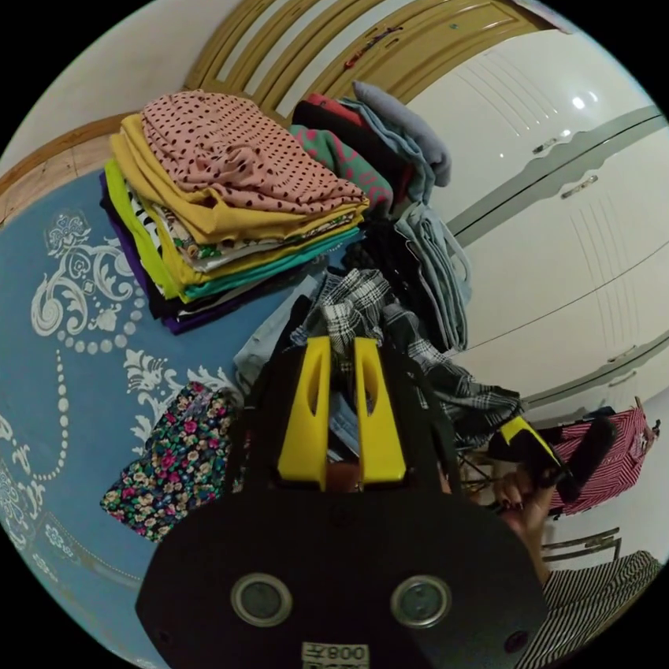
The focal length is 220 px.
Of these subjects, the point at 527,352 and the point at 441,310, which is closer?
the point at 441,310

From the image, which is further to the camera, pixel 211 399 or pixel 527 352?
pixel 527 352

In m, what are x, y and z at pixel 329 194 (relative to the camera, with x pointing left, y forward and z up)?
(0.013, 0.458, 0.324)

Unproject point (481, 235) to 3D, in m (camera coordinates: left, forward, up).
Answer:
(-0.973, 1.215, 0.682)

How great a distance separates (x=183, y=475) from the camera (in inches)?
12.60

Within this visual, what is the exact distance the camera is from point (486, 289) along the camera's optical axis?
1411mm

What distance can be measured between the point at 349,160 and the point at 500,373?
2126 millimetres

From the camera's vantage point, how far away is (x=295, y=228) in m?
0.436

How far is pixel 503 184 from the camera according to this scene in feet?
3.052

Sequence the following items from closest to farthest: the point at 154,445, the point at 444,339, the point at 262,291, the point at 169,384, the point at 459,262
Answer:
1. the point at 154,445
2. the point at 169,384
3. the point at 262,291
4. the point at 444,339
5. the point at 459,262

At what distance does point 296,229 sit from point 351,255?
1.856 feet

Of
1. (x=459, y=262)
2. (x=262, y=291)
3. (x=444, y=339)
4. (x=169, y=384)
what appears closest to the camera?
(x=169, y=384)

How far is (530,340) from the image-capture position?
54.78 inches

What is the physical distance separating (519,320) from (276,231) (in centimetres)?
183.9

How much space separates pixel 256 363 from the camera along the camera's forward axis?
1.671ft

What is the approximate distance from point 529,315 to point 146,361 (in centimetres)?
214.2

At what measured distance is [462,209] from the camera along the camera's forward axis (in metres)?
1.187

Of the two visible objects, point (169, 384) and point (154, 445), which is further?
point (169, 384)

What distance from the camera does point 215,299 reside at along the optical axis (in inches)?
19.17

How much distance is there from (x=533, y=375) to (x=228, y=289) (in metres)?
2.396

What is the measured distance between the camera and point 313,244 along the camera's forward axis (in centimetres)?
54.7

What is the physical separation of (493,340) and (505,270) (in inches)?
25.16

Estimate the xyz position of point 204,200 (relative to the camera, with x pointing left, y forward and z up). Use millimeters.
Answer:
(193, 264, 200)
